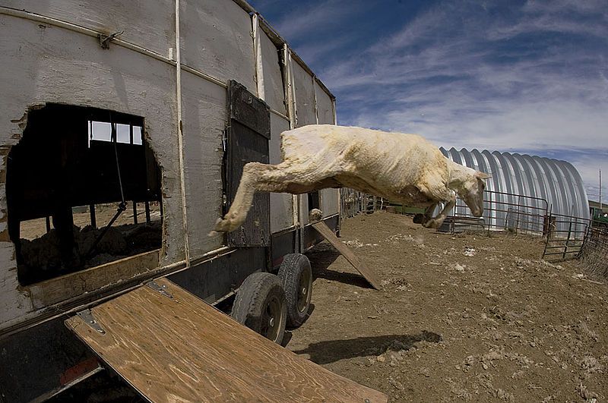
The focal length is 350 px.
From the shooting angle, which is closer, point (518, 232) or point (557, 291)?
point (557, 291)

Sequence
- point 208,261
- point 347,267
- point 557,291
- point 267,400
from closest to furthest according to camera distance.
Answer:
point 267,400
point 208,261
point 557,291
point 347,267

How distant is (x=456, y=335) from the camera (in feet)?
16.6

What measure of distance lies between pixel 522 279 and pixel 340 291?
4244mm

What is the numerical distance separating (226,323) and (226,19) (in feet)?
11.2

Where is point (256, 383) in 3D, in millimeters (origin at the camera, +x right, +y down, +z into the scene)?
(-312, 1199, 2293)

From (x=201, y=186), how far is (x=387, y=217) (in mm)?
16403

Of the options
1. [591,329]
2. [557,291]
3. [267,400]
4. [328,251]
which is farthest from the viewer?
[328,251]

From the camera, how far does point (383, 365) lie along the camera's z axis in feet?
14.0

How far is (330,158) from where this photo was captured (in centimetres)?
280

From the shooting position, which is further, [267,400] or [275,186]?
[275,186]

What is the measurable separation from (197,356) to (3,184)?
1.54m

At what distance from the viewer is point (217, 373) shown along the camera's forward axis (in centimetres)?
227

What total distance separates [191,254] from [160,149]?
104 cm

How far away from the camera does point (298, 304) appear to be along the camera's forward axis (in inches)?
214

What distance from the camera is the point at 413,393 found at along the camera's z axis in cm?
373

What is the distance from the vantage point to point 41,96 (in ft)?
6.89

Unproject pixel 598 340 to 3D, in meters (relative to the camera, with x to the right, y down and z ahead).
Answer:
(4.16, 1.96, 4.93)

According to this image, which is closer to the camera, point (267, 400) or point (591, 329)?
point (267, 400)

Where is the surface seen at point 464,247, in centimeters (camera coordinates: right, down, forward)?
(540, 153, 1171)

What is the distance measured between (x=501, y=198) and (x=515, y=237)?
4.33 meters

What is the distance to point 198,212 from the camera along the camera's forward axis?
11.6 feet

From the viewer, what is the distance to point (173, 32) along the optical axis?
320cm
